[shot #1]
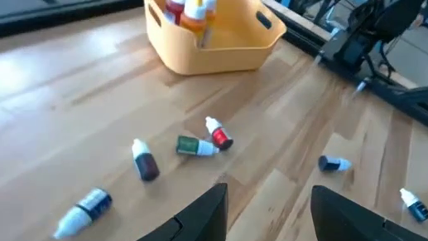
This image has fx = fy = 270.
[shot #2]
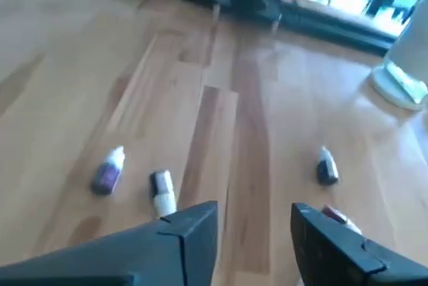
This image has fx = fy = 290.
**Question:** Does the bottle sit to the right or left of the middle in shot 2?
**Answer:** Left

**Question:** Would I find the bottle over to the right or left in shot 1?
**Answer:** Left

